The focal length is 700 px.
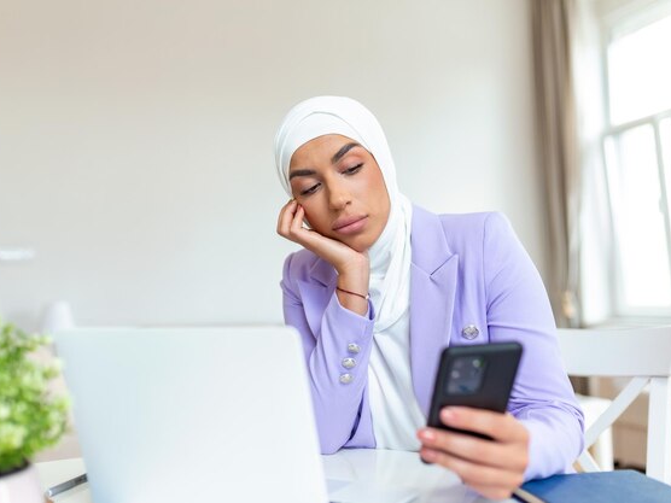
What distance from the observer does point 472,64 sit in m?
5.39

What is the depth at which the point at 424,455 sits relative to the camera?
2.17ft

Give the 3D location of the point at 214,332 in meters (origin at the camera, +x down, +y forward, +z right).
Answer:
(0.07, 0.60, -0.10)

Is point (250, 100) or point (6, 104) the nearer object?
point (6, 104)

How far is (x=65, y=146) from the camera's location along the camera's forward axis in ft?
12.8

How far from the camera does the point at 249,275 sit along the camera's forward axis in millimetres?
4369

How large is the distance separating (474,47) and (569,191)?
4.30 feet

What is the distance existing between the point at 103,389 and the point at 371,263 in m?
0.65

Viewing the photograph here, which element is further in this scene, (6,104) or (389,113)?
(389,113)

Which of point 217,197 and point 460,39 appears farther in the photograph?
point 460,39

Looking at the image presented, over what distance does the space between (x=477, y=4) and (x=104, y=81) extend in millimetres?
2968

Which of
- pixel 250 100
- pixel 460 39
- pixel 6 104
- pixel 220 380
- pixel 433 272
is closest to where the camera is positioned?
pixel 220 380

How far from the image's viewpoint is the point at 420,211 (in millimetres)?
1279

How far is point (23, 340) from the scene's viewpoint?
0.52m

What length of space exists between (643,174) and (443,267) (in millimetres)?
4429

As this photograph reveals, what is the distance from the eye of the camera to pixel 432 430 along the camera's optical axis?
653 mm

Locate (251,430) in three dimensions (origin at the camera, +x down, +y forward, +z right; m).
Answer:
(0.16, 0.61, -0.07)

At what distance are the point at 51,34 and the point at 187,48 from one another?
79 cm

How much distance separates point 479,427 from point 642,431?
3.83 meters

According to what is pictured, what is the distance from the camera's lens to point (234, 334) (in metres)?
0.59

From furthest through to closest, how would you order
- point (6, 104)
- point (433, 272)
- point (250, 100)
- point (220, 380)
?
point (250, 100) > point (6, 104) > point (433, 272) > point (220, 380)

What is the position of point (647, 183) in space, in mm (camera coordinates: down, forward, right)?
(-481, 5031, 2219)

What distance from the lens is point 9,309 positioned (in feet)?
12.0
